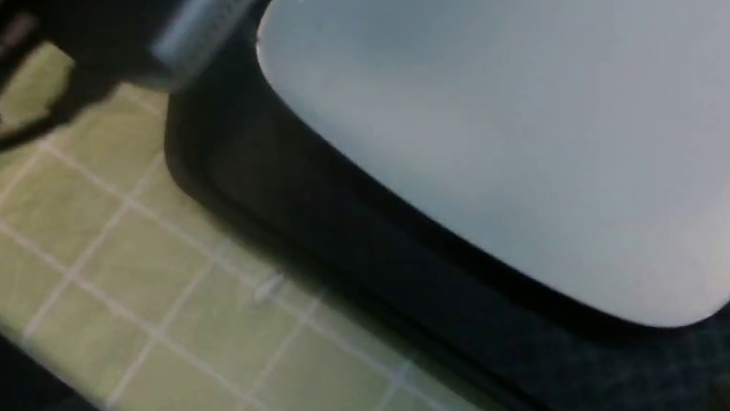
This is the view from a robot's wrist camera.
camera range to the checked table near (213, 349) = 0.376 m.
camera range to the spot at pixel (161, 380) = 0.375 m.
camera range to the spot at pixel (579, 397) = 0.352 m.
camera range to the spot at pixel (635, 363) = 0.354 m.
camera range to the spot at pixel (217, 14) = 0.238 m.
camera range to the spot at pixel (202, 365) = 0.375 m.
